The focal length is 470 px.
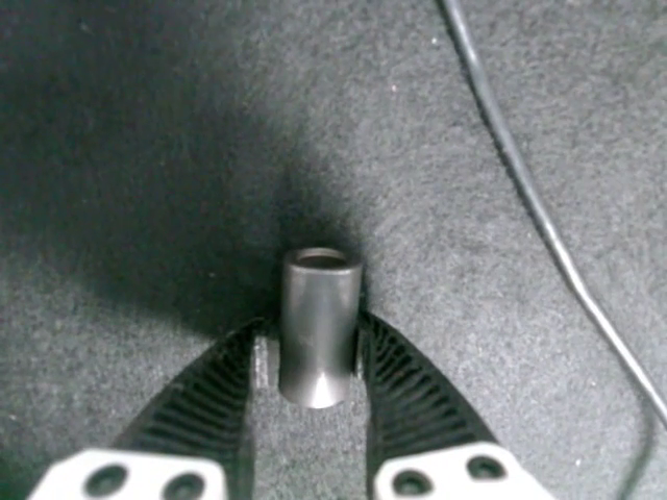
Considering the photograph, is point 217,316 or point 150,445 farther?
point 217,316

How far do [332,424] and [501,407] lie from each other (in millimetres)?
47

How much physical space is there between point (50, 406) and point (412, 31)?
131 millimetres

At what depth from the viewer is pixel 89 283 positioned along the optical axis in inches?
4.65

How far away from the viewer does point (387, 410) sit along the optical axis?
89 mm

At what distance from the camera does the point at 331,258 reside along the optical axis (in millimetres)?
111

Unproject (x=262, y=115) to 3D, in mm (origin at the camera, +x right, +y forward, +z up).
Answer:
(-15, 108, 29)

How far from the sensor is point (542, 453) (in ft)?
0.453

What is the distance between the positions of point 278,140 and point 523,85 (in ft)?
0.188

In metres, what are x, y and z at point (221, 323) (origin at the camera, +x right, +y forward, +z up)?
(-0.027, 0.123, -0.021)

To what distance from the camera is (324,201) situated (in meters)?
0.115

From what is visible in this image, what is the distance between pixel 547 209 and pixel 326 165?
0.056 metres

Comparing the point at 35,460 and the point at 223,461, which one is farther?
the point at 35,460

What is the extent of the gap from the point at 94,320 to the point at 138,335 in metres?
0.011

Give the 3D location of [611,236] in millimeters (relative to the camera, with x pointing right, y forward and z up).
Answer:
(72, 120, 2)

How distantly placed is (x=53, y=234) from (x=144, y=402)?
0.050 meters

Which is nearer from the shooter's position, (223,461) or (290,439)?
(223,461)

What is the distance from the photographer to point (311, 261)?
0.108 m

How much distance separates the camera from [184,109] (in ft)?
0.353

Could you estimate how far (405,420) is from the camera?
0.284 ft

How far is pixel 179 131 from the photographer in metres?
0.109
